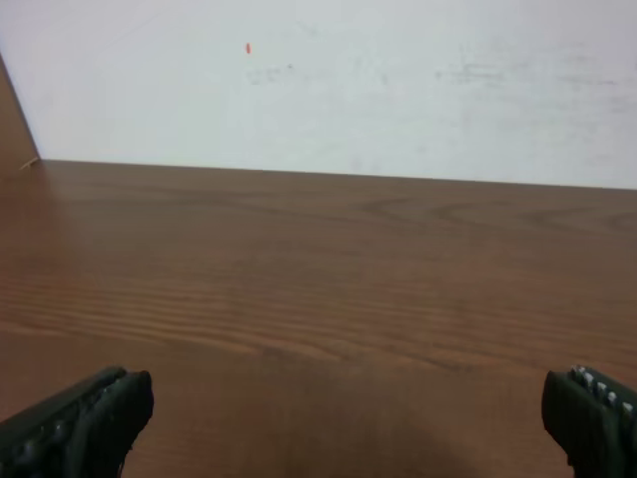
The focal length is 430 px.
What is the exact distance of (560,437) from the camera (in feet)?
0.30

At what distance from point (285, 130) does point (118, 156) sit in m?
0.27

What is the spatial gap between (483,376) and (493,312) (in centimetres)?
7.5

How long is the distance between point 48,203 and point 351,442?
1.654 ft

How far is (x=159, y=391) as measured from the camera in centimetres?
31.1

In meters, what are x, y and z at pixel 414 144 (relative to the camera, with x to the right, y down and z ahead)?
(0.134, -0.132, 0.590)

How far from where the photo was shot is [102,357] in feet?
1.12

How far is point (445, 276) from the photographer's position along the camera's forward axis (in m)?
0.41

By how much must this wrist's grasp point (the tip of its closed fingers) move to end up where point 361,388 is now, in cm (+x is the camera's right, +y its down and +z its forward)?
(2.5, 7.2, 21.0)

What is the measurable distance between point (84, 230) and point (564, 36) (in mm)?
605

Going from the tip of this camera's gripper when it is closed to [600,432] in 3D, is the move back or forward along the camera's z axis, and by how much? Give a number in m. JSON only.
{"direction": "back", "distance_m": 0.019}

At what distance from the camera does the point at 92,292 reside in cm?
41.2

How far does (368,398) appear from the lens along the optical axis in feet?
0.97

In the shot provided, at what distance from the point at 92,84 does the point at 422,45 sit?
0.46 metres

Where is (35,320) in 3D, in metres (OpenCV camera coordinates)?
(-0.239, 0.069, 0.381)

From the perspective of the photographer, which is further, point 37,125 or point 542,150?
point 37,125

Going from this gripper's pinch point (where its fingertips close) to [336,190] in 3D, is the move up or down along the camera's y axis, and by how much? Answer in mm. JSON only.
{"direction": "up", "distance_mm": 99}

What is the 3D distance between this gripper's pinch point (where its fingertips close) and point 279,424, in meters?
0.21

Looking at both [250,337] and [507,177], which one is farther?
[507,177]

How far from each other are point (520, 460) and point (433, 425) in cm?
5.5

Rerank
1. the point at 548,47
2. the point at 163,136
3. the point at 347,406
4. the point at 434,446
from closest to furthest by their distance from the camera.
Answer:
the point at 434,446 < the point at 347,406 < the point at 548,47 < the point at 163,136

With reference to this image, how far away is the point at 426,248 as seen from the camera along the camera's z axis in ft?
1.49

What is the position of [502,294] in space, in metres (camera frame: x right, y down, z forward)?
(0.170, 0.051, 0.385)

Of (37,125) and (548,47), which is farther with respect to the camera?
(37,125)

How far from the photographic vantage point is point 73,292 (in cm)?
41.3

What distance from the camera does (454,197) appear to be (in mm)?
557

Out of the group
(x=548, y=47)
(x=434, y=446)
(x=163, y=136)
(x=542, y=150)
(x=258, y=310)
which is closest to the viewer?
(x=434, y=446)
